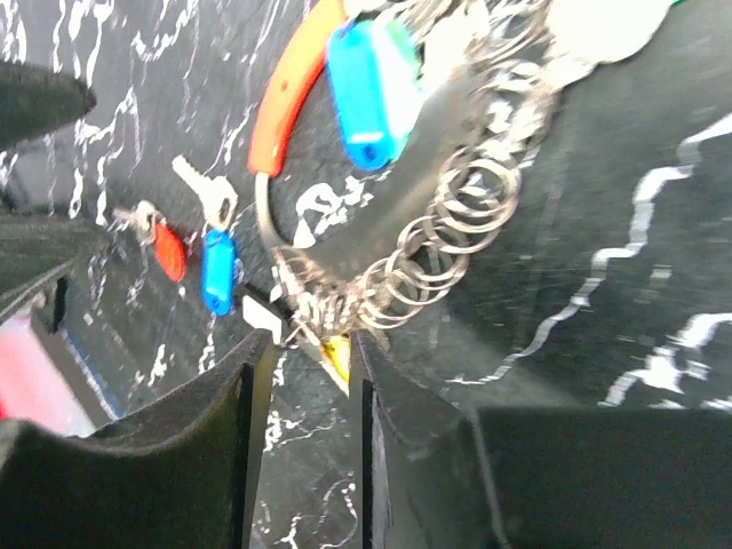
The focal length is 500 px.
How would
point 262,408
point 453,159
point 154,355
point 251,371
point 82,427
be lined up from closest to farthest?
point 251,371, point 262,408, point 453,159, point 154,355, point 82,427

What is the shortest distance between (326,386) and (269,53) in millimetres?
148

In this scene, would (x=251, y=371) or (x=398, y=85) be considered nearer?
(x=251, y=371)

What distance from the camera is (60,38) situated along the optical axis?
12.07 inches

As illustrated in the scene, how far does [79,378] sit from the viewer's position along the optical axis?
1.383 feet

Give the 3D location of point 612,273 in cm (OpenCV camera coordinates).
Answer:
(7.0, 0.0, 14.7)

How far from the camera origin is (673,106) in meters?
0.13

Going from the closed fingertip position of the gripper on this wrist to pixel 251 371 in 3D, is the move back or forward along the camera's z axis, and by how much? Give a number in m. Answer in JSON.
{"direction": "back", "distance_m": 0.031}

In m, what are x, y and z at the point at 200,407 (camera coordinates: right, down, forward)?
(-0.028, 0.023, 0.082)

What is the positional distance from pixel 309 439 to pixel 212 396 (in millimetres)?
169

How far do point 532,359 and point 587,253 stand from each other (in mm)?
40

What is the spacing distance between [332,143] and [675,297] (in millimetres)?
127

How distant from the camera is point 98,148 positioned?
1.010 ft

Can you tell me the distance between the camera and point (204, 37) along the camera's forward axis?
226 millimetres

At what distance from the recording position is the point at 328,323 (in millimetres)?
213

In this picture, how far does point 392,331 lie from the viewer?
19.9 cm

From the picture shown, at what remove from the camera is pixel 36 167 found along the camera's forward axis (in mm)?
377

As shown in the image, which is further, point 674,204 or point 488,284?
point 488,284

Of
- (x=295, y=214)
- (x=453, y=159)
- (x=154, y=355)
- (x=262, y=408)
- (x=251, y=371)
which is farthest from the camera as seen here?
(x=154, y=355)

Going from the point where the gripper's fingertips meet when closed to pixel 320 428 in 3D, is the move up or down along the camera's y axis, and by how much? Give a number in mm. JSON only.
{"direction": "down", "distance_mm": 56}

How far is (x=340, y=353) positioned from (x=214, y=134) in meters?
0.12

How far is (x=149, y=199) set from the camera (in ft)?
0.94

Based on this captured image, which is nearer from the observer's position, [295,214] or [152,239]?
[295,214]

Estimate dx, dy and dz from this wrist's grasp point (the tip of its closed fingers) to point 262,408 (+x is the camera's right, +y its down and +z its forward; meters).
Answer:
(-0.012, 0.019, -0.010)

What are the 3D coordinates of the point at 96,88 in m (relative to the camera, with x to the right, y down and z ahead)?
(-0.166, -0.115, 0.294)

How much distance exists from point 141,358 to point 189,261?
111 millimetres

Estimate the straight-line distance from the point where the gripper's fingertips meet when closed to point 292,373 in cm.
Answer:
10.1
